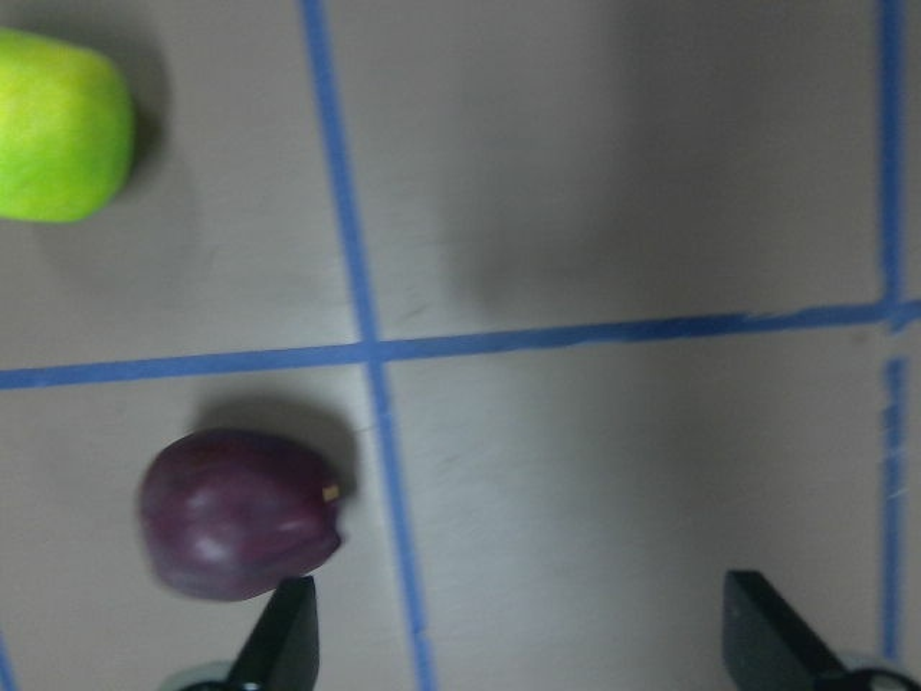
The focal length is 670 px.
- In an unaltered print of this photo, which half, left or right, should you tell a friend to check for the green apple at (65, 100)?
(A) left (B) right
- (A) left
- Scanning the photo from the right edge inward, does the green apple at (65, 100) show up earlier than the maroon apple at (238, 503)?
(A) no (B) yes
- (A) no
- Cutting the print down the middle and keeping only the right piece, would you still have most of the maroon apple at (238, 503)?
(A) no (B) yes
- (A) no
